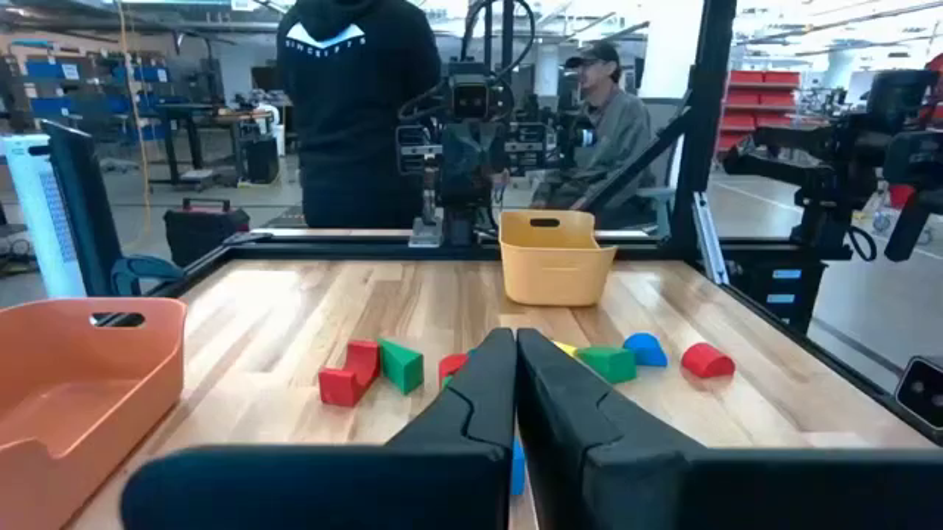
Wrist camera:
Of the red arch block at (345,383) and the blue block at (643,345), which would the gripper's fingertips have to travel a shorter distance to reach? the red arch block
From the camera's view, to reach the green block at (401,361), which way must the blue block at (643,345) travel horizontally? left
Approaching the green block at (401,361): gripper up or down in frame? down
